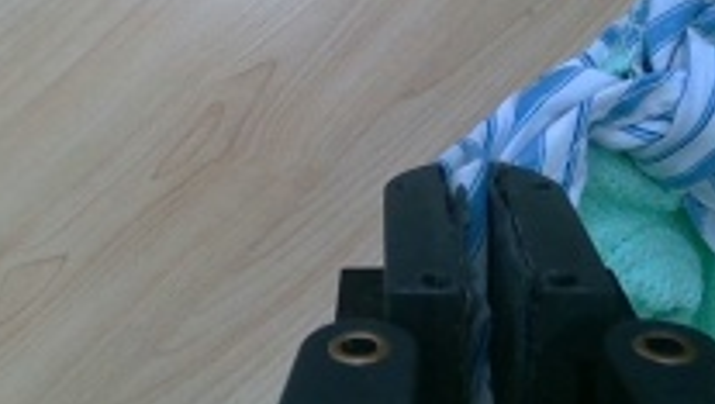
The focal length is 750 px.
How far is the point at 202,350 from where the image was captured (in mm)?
228

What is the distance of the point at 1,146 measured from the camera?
0.901 feet

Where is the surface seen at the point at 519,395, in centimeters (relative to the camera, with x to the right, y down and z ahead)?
(1.7, 2.0, 7.6)

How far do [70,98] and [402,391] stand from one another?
0.815 ft

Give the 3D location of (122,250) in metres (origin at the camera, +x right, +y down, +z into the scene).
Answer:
(-0.076, 0.016, 0.248)

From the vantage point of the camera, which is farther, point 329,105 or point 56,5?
point 56,5

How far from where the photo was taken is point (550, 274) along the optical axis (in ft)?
0.24

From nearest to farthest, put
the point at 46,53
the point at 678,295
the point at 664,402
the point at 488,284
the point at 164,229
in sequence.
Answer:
the point at 664,402
the point at 488,284
the point at 678,295
the point at 164,229
the point at 46,53

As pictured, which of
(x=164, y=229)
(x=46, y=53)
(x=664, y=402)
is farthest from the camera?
(x=46, y=53)

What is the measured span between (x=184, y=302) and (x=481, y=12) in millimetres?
147

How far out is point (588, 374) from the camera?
7.4 cm

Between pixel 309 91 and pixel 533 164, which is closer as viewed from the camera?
pixel 533 164

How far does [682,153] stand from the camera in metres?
0.10

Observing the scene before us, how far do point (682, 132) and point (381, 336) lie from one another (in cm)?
5.5

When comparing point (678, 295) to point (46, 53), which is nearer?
point (678, 295)

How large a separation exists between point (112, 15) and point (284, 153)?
10.0 centimetres

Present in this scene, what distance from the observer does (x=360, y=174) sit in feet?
0.82

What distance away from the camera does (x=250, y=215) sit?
0.813ft

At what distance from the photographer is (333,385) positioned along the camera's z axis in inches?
2.58

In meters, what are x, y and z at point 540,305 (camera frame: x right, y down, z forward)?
(0.018, 0.010, 0.073)

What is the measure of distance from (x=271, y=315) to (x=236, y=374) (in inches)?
0.79

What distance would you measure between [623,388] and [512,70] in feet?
0.69

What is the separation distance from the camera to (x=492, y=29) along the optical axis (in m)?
0.27
